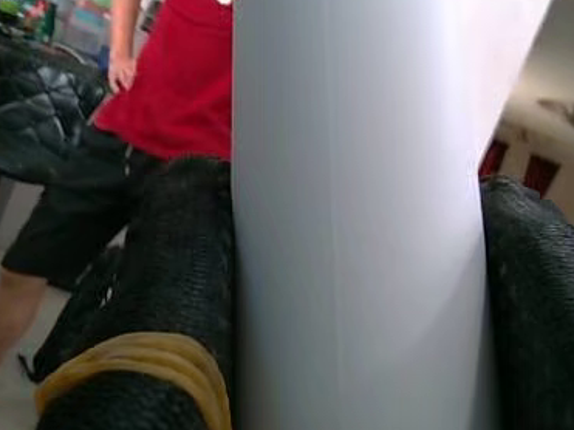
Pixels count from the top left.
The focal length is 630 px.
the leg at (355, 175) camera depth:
69 millimetres
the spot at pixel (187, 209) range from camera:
73 millimetres
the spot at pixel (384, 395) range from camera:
66 millimetres
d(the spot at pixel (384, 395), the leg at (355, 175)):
23 millimetres
